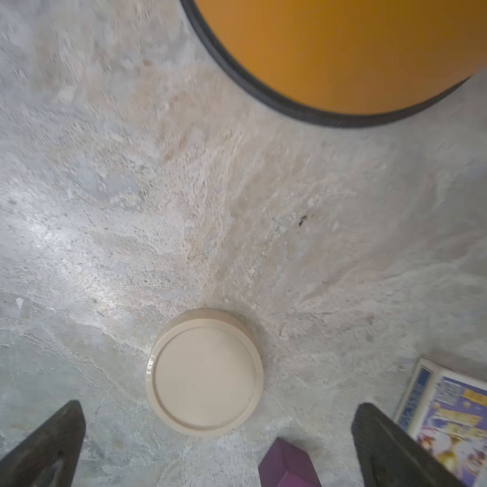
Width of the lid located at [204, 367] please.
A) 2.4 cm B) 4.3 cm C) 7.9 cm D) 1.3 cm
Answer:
C
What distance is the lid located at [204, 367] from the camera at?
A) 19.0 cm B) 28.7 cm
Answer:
A
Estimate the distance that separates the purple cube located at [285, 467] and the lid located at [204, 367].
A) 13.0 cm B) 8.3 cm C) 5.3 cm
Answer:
B
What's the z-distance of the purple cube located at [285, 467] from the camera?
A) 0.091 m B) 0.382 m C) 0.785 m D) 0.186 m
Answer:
D
